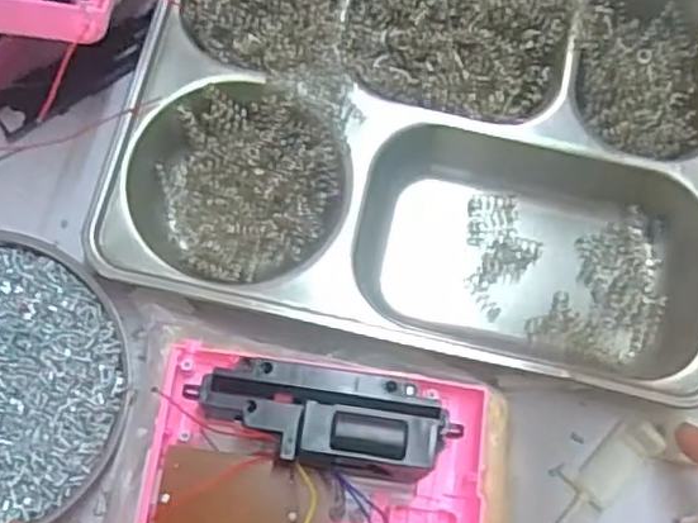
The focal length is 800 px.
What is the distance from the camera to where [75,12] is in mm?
320

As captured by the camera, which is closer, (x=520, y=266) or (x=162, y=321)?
(x=162, y=321)

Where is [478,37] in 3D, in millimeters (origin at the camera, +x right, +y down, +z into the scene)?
(62, -108, 390)

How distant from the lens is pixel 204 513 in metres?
0.313

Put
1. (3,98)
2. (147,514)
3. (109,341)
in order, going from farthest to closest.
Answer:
(3,98), (109,341), (147,514)

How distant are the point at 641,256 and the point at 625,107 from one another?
74 millimetres

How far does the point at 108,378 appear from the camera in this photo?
34.0cm

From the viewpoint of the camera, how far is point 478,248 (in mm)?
394

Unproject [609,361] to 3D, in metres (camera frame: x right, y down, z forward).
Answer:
(0.119, 0.046, 0.370)

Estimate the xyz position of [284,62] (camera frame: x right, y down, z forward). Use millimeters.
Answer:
(-30, -92, 374)

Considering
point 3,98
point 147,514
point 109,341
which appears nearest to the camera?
point 147,514

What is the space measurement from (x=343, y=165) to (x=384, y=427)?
0.127m

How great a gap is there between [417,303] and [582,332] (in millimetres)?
79

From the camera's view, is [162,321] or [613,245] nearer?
[162,321]

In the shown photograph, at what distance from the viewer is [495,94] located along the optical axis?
39.1 cm

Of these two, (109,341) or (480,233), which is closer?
(109,341)

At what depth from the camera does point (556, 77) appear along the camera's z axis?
15.44 inches

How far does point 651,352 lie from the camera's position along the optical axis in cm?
37.2

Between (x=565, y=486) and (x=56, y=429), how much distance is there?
0.738 ft

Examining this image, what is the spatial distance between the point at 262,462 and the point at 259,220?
11.1 cm

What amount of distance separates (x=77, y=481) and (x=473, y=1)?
28.4 cm

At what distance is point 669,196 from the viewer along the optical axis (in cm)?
39.0

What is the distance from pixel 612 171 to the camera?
399mm
